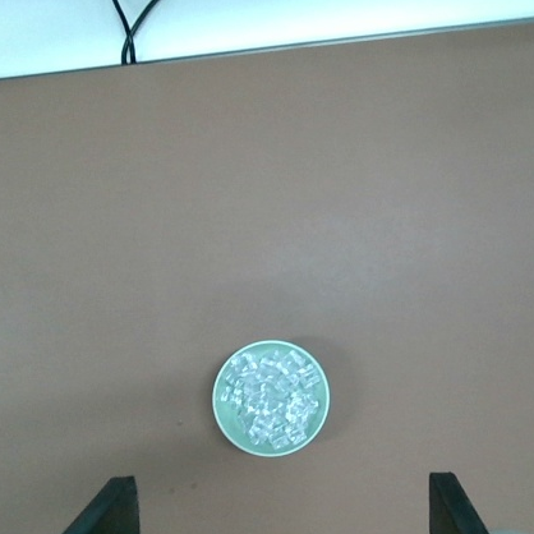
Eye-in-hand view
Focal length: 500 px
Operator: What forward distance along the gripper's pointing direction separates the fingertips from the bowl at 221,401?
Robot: 40.7 cm
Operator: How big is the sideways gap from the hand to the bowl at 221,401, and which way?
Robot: left 9.7 cm
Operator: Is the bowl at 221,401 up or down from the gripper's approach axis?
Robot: down
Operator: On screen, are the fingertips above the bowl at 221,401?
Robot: no
